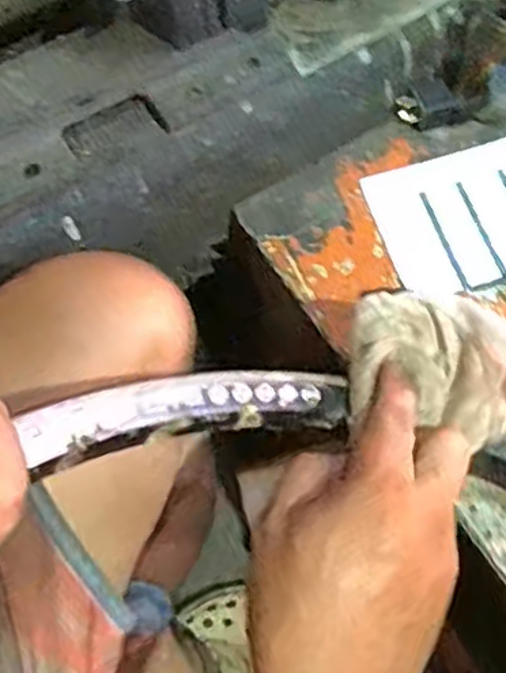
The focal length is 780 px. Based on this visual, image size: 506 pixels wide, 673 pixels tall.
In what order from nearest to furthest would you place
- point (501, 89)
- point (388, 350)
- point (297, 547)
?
point (297, 547) → point (388, 350) → point (501, 89)

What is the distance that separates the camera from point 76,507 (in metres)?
0.47

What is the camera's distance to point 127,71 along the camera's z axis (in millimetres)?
496

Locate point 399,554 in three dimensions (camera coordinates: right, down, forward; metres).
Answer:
(0.066, 0.092, 0.359)

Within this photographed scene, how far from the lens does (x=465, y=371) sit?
0.42 m

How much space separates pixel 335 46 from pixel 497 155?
0.501ft

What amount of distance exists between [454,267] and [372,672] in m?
0.31

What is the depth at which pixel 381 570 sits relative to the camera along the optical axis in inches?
14.00

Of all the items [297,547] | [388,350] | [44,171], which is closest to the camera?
[297,547]

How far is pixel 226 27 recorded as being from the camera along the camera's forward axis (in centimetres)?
50.5

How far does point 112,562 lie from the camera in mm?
512

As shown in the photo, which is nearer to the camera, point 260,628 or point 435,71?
point 260,628

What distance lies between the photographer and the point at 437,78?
572mm

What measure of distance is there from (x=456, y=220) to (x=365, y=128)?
0.336 ft

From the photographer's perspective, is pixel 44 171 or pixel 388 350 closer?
pixel 388 350

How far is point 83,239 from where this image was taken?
0.52 m

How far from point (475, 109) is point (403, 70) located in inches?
2.79

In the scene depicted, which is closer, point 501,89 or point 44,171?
point 44,171

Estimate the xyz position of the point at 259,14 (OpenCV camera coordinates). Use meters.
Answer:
(0.003, -0.219, 0.508)

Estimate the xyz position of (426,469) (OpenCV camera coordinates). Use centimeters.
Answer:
(8.4, 6.1, 38.2)

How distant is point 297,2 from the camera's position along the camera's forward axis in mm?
553

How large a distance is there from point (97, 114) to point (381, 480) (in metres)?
0.29

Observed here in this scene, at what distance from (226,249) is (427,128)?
0.18 metres
